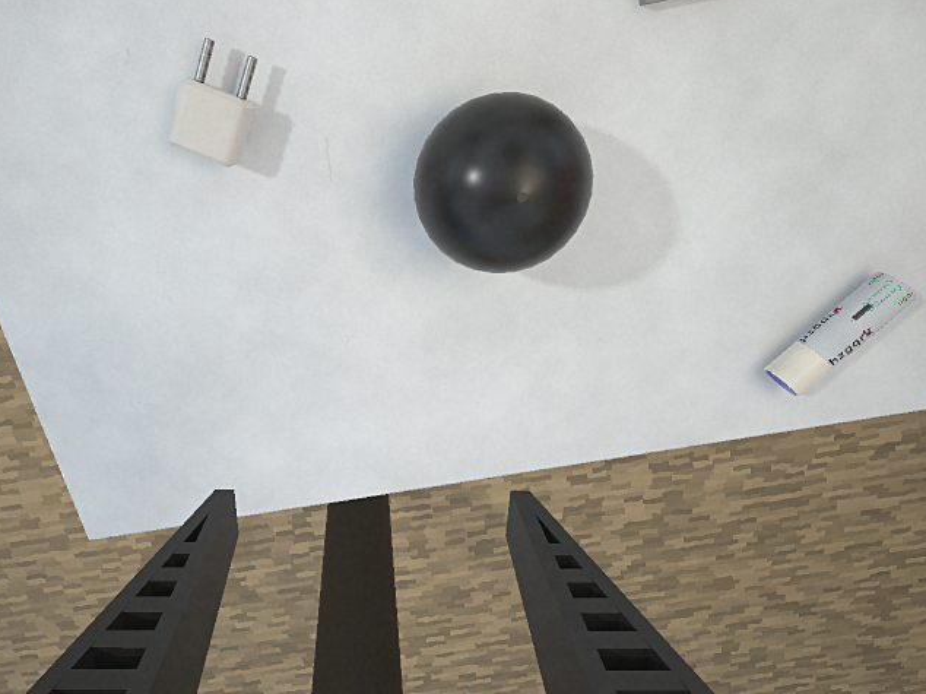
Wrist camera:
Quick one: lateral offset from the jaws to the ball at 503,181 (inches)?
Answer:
1.9 in to the right.
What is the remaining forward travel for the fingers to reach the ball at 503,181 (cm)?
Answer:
11.2 cm.
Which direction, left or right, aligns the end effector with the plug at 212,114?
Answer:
Left.
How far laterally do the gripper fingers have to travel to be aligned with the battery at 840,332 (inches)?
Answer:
9.2 in to the right.
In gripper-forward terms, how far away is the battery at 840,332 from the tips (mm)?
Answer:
168 mm.
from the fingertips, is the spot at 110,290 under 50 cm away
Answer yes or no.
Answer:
Yes.
